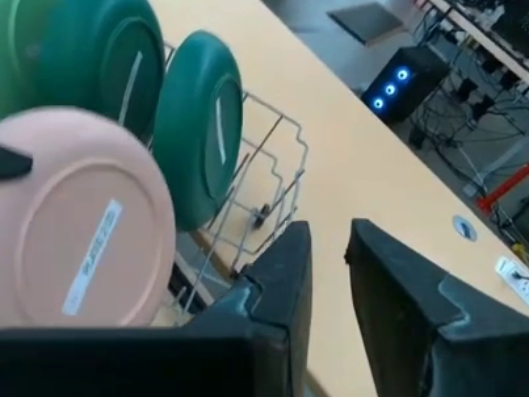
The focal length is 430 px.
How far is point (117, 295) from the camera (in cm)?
32.6
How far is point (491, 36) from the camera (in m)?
2.621
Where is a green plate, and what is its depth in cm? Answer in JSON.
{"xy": [201, 109], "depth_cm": 45.6}
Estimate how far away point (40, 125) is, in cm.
27.3
